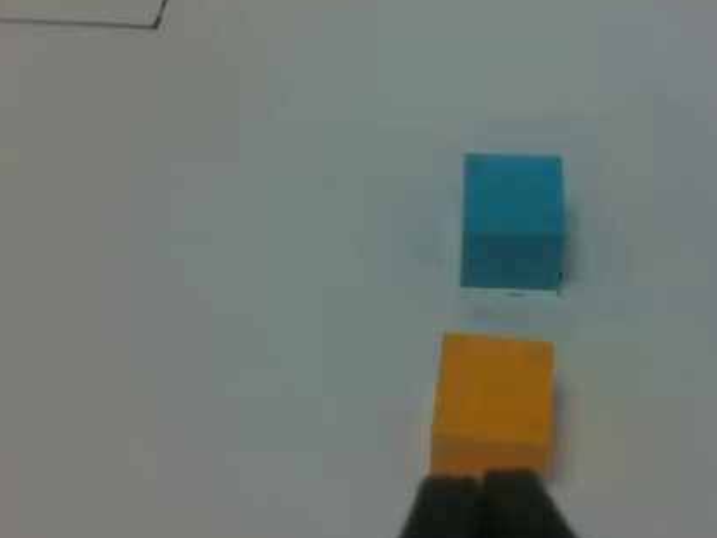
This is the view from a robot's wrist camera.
At what distance from the camera does the point at [290, 216] appear? Reply in plain English. -> The point at [290, 216] appears at a camera distance of 17.9 inches.
Is it the point at [92, 309] or the point at [255, 40] that's farther from the camera? Reply in plain English. -> Comparing how far the point at [92, 309] and the point at [255, 40] are from the camera, the farther is the point at [255, 40].
Estimate the distance that separates the point at [92, 309] and the point at [255, 40]. Reply in plain English. -> A straight line from the point at [92, 309] to the point at [255, 40] would be 6.6 inches long.
Can you estimate how far the point at [290, 216] is from the point at [635, 61]? Reply in plain English. -> The direct distance between the point at [635, 61] and the point at [290, 216] works out to 7.6 inches.
For the point at [635, 61] and the point at [461, 475], whose distance to the camera is larger? Reply in plain English. -> Measured from the camera, the farther of the point at [635, 61] and the point at [461, 475] is the point at [635, 61].
